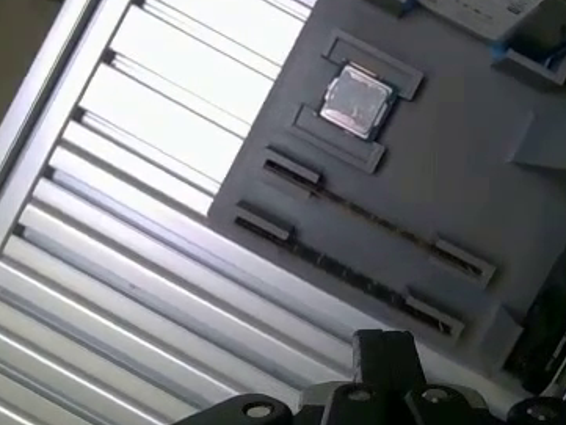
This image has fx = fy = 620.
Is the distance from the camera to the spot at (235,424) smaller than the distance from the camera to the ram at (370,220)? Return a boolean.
True

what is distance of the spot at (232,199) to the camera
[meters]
About 0.37m from the camera.

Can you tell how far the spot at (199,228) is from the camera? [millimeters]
The camera is 379mm from the spot at (199,228).

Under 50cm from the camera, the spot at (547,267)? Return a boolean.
True

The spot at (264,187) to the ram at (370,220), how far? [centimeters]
Close to 6cm.

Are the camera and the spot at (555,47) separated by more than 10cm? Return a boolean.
True

